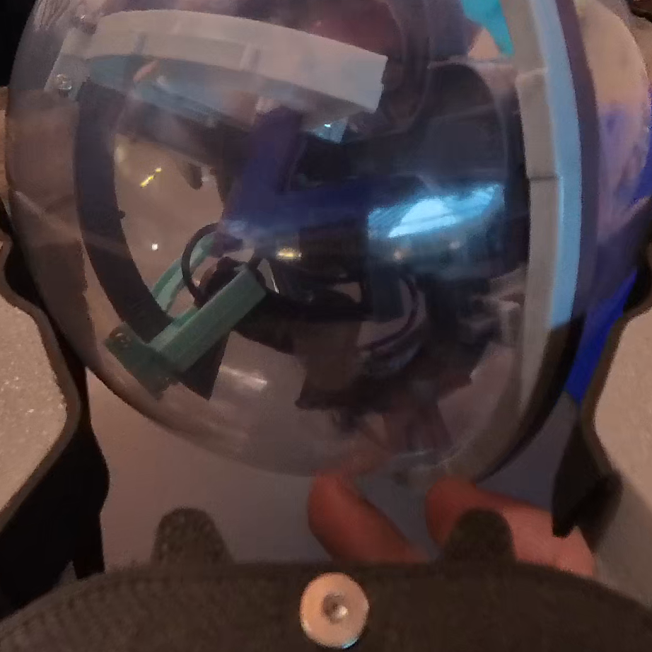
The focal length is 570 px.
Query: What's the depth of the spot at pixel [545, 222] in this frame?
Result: 8.2 cm
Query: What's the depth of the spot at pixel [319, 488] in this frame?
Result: 17.5 cm
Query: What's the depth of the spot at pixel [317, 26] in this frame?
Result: 8.9 cm
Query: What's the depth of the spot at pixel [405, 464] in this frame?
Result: 11.5 cm
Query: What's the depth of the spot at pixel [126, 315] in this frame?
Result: 11.0 cm
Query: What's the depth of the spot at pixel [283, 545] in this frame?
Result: 25.2 cm
